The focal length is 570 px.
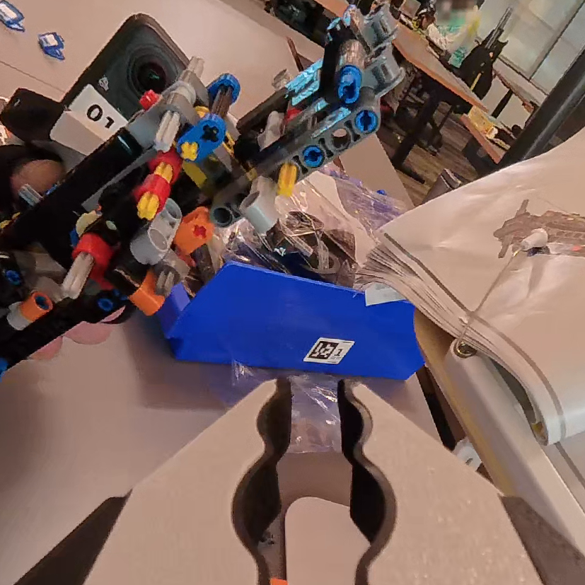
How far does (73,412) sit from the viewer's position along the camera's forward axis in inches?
14.12

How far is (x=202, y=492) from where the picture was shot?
3.54 inches

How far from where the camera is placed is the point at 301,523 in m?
0.365

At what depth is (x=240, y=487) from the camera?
0.091 meters

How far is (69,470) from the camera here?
1.054ft

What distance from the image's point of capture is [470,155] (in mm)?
3233

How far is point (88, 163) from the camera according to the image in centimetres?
22.0

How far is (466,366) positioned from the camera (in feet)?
0.870

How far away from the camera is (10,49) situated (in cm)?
75.2
